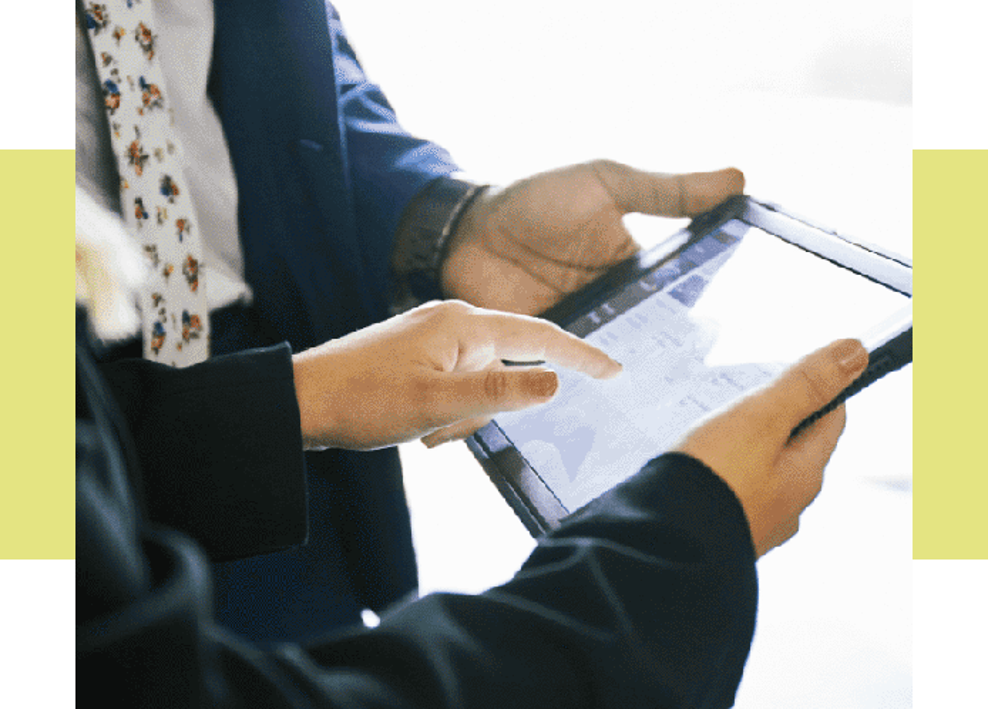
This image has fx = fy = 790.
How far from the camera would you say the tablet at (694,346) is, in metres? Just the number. 0.408
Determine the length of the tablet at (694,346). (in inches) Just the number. 9.1
